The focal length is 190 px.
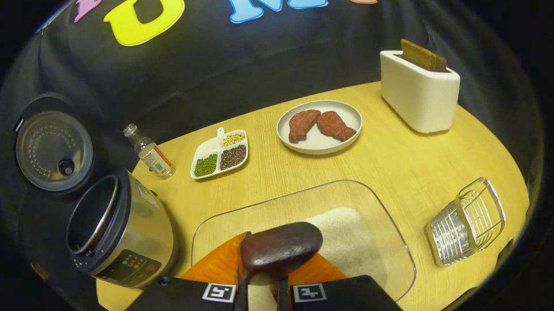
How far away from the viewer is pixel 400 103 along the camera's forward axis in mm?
356

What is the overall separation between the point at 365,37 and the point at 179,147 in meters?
0.907

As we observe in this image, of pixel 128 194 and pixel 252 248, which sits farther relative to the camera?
pixel 128 194

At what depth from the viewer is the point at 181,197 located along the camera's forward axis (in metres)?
0.398

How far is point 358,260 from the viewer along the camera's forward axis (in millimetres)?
188

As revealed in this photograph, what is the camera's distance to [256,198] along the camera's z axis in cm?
33.7

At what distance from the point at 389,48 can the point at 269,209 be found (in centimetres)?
90.2

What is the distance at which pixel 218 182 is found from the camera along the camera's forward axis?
0.403 meters

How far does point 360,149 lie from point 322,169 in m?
0.096

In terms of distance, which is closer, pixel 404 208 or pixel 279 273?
pixel 279 273

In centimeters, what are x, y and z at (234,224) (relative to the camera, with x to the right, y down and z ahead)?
(-7.2, 13.8, 30.0)

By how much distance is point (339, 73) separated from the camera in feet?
2.124

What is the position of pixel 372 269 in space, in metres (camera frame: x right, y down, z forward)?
(0.129, 0.165, 0.171)

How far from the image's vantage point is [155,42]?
1.417 ft

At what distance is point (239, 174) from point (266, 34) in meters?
0.540

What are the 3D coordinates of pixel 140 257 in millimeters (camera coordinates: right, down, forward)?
(-188, 164, 167)

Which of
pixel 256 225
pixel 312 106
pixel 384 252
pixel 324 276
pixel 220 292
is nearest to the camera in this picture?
pixel 220 292

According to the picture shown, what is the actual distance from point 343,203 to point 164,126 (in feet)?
2.387

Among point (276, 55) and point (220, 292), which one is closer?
point (220, 292)

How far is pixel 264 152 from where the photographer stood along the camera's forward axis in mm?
442

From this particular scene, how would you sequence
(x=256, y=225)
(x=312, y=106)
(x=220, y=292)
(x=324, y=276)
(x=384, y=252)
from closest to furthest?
(x=220, y=292) → (x=324, y=276) → (x=384, y=252) → (x=256, y=225) → (x=312, y=106)

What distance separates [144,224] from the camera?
8.15 inches

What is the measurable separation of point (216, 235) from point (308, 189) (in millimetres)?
189
